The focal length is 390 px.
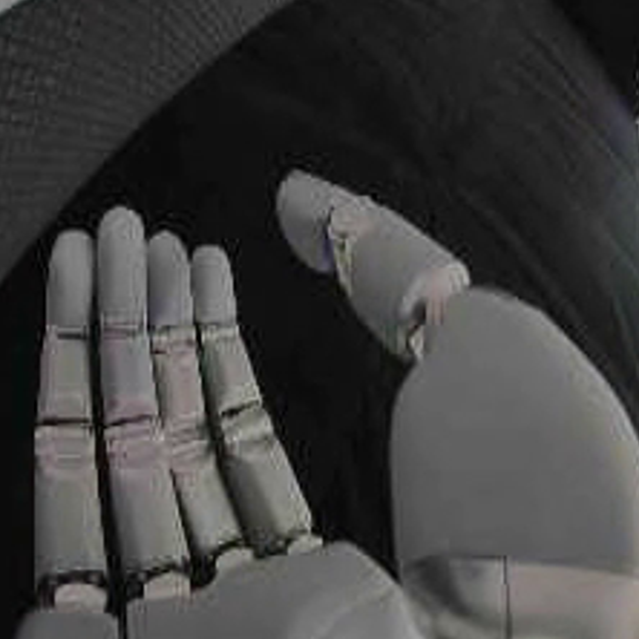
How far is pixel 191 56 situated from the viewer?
1.019 ft

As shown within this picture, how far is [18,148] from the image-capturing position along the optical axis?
173 mm

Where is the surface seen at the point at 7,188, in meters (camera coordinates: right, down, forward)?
(-0.186, -0.063, 0.181)

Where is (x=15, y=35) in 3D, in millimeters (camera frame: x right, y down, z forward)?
(-141, -106, 128)

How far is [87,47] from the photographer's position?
0.598 feet

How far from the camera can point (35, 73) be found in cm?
15.5

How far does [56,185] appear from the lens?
0.232m

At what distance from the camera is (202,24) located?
11.47 inches

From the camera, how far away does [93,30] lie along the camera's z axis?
0.580ft

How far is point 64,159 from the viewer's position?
8.88 inches

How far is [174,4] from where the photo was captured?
234mm
